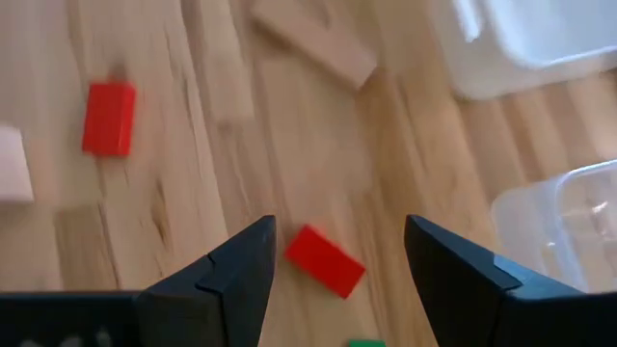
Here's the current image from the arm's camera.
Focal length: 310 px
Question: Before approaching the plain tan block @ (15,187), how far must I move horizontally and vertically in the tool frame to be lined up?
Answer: left: 23.9 centimetres, down: 3.6 centimetres

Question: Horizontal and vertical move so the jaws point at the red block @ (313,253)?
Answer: left: 1.2 centimetres, down: 8.9 centimetres

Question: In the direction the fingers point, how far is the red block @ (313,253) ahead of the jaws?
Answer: 11.3 centimetres

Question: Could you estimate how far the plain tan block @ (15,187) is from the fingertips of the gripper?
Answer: 27.1 centimetres

